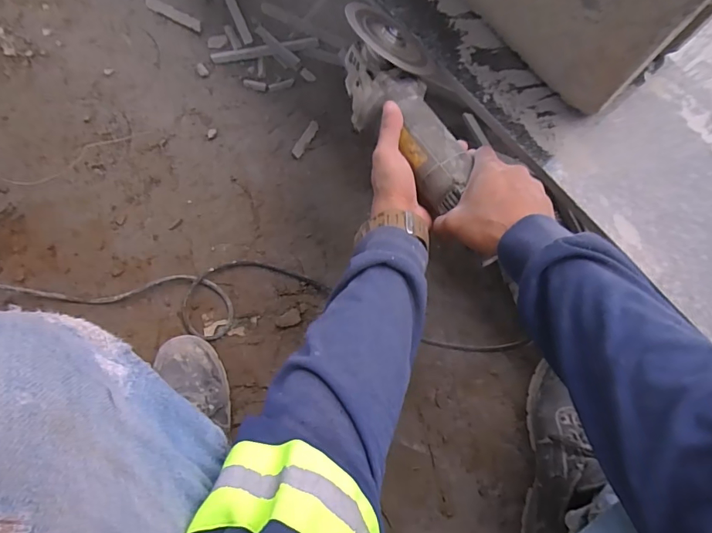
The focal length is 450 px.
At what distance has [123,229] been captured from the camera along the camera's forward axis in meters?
0.694

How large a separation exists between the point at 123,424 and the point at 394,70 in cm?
38.4

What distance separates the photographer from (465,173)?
16.67 inches

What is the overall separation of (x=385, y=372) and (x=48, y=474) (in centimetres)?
20.9

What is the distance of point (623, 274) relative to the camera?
31.6 cm

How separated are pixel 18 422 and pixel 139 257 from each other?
0.573m

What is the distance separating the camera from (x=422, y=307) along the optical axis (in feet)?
1.225

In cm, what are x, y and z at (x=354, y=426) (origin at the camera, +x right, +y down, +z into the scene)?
(-0.1, 10.4, 28.7)

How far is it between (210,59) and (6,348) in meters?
0.712

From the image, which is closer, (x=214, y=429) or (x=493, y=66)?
(x=214, y=429)

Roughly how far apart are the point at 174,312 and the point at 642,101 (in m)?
0.654

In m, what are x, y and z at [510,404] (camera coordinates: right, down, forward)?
(0.222, 0.200, 0.645)

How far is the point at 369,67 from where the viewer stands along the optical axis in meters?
0.461

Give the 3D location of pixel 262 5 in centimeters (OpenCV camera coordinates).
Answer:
(-16.2, -44.7, 77.5)

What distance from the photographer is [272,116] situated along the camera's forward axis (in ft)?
2.465

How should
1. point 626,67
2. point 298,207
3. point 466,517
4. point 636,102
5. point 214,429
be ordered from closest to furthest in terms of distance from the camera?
point 214,429, point 626,67, point 636,102, point 466,517, point 298,207

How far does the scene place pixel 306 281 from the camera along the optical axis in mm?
691

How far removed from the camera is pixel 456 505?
615mm

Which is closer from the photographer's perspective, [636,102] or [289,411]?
[289,411]

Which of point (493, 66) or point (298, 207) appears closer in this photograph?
point (493, 66)

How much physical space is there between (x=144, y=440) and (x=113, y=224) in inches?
22.77

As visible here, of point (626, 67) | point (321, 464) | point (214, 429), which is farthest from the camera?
point (626, 67)

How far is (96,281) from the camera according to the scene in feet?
2.230
